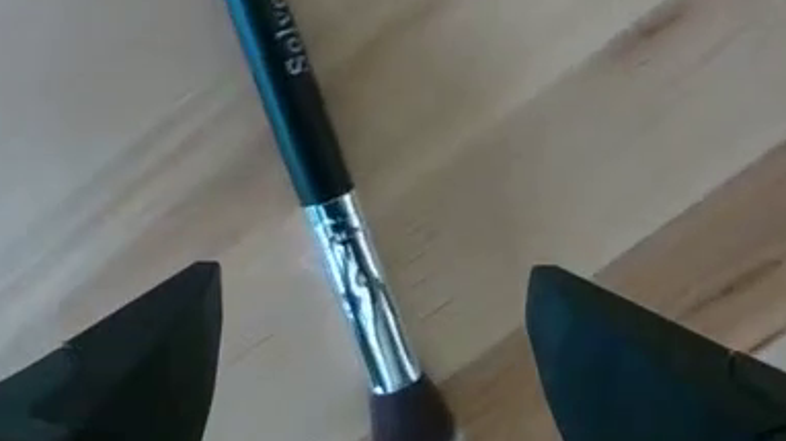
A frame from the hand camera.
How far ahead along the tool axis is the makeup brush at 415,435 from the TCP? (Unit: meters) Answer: 0.024 m
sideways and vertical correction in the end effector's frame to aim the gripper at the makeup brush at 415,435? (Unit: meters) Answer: 0.010 m to the right, then 0.048 m down
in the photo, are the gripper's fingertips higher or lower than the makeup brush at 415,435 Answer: higher
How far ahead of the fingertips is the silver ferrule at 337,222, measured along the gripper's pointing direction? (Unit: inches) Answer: 1.2 in
